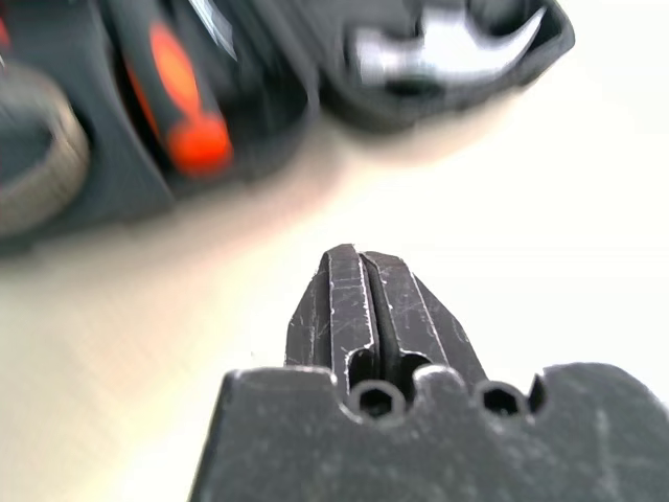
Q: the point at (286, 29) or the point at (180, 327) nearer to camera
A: point at (180, 327)
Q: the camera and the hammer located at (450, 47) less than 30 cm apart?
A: Yes.
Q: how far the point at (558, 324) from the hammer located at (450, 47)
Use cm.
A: 12.9
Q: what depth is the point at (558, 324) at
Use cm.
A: 16.3
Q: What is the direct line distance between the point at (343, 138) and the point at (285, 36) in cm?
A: 4.6
